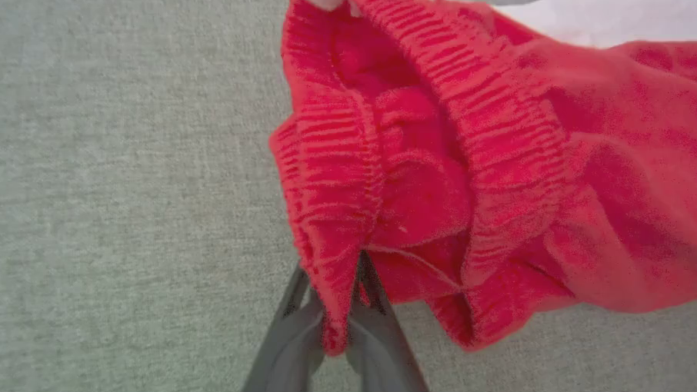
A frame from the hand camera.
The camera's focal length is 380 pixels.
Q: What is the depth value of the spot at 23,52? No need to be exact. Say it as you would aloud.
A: twelve centimetres
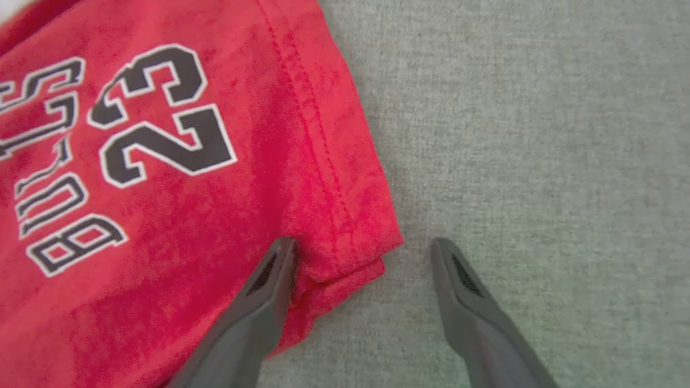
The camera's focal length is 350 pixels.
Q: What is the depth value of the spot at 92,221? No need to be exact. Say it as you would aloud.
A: ten centimetres
